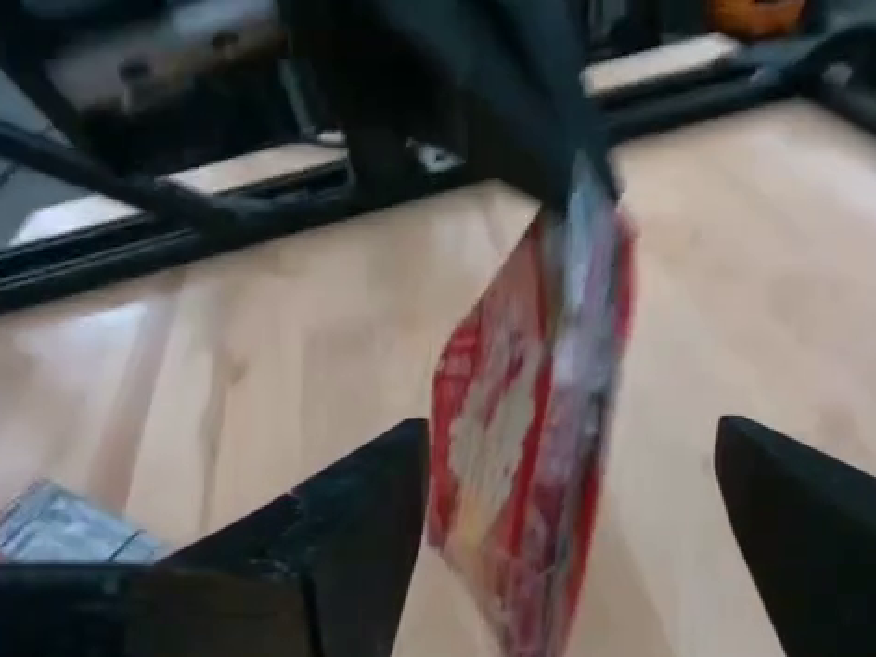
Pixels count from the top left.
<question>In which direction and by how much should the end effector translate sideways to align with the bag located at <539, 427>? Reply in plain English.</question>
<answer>Looks like 0.006 m to the left.</answer>
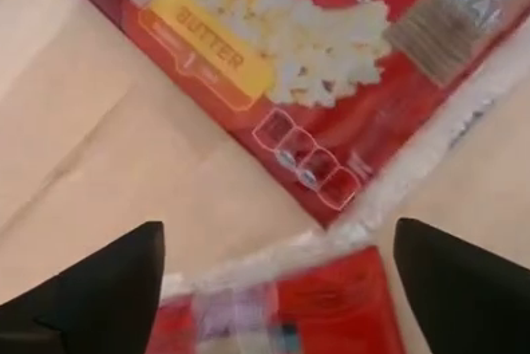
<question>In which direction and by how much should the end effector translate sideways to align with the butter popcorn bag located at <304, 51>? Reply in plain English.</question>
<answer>Looks like 0.013 m to the right.</answer>
